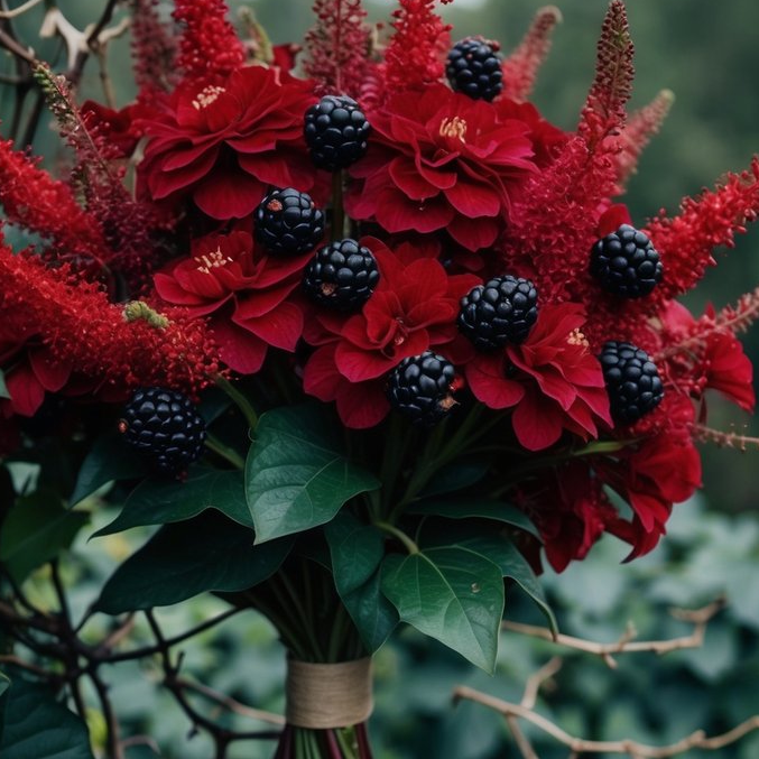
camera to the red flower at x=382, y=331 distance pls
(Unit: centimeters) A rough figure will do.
About 65 cm.
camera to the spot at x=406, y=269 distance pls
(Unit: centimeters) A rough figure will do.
About 66 cm.
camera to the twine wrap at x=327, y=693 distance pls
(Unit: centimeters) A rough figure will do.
About 75 cm.
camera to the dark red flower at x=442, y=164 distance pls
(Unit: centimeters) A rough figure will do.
About 65 cm.
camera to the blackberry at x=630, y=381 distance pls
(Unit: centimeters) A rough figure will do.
About 67 cm.
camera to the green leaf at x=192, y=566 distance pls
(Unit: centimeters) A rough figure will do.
About 70 cm.
